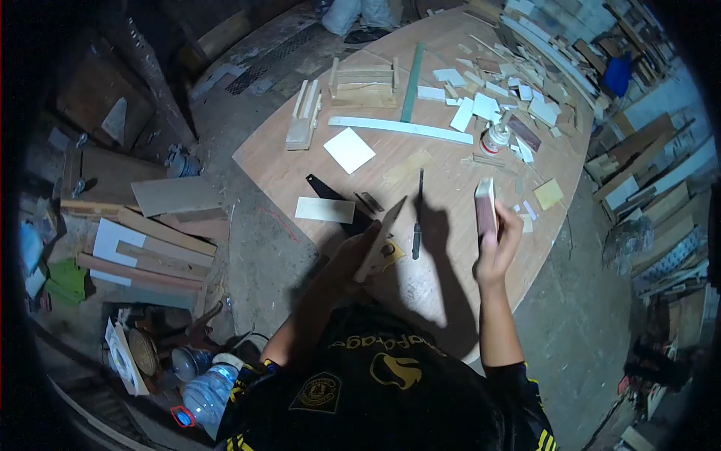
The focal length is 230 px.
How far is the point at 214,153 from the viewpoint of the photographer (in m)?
1.59

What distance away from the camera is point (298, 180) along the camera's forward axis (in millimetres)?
763

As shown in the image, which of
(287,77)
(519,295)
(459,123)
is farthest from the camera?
(287,77)

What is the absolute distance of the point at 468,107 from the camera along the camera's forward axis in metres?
0.79

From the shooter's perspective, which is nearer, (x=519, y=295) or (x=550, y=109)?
(x=519, y=295)

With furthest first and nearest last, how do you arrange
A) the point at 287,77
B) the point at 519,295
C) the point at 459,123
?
the point at 287,77
the point at 459,123
the point at 519,295

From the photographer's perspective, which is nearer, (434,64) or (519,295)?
(519,295)

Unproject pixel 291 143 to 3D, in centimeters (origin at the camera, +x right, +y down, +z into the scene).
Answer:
(-28.5, -31.5, 72.9)

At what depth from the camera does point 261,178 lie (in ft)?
2.54

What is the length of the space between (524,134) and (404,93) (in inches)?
21.66

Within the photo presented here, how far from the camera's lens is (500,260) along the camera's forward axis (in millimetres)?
288

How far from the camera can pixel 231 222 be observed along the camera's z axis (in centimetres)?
150.6

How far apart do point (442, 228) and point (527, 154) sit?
0.53 meters

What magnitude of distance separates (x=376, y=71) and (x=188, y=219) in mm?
1586

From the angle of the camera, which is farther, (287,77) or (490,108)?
(287,77)

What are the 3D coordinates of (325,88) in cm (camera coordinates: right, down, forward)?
(-19.9, -60.3, 81.5)

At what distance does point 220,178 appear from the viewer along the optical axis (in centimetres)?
155.7

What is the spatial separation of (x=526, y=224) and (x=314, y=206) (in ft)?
2.57

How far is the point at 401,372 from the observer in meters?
0.28

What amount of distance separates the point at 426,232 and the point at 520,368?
1.672ft

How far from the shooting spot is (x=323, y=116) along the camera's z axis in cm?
79.3

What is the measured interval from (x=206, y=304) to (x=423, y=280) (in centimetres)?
162.4

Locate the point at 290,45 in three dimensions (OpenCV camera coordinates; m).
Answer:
(-0.911, -2.076, 1.807)
